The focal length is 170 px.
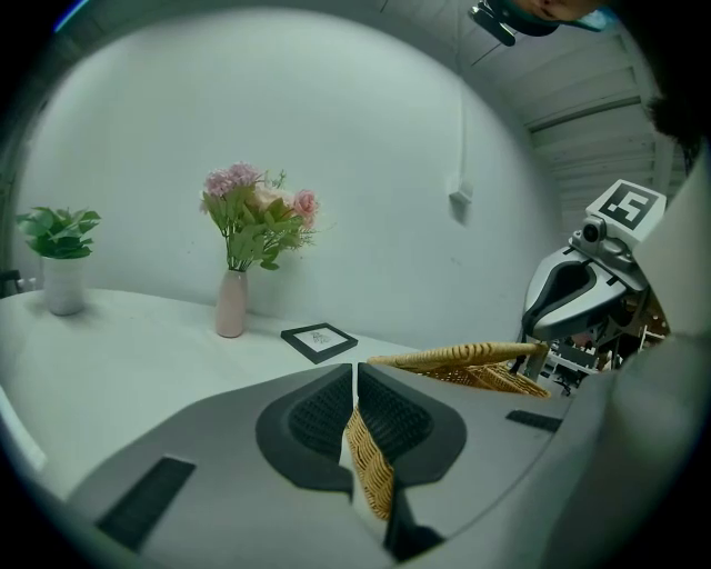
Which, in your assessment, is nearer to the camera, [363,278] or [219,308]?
[219,308]

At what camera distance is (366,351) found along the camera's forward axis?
404 mm

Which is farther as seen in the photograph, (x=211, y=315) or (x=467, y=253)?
(x=467, y=253)

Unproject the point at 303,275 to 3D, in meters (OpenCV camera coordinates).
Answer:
(-0.144, -0.023, 0.447)

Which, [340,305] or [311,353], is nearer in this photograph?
[311,353]

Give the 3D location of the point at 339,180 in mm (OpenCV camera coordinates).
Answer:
(-49, -296, 438)

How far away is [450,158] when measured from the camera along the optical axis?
550 millimetres

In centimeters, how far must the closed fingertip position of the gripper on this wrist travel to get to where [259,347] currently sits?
27.3

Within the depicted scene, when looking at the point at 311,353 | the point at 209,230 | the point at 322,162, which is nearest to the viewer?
the point at 311,353

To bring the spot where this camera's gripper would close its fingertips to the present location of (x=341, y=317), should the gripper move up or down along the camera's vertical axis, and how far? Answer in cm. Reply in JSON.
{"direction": "down", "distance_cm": 4.8}

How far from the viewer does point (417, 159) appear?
0.504 meters

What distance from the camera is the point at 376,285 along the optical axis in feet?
1.697

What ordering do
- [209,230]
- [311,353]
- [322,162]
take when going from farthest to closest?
[322,162], [209,230], [311,353]

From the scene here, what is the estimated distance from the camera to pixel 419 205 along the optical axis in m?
0.529

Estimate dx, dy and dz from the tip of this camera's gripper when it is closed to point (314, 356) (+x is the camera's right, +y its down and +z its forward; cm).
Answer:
(-8.7, 8.6, 19.3)

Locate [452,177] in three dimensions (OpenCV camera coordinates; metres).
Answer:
(0.387, -0.428, 0.556)

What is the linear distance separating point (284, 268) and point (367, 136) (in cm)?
49.0

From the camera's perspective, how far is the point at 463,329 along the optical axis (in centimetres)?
69.1

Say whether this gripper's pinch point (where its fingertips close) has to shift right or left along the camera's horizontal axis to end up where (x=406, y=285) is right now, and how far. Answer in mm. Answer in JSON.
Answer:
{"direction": "right", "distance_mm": 159}

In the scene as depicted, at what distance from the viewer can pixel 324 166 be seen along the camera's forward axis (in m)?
0.418

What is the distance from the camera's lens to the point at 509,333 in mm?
889

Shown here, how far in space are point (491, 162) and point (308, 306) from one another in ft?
3.731

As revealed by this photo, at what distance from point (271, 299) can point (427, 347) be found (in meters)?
0.593

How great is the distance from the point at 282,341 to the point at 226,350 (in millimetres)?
119

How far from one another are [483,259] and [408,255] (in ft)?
1.475

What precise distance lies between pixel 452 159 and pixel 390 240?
0.489 metres

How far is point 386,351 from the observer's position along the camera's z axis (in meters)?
0.430
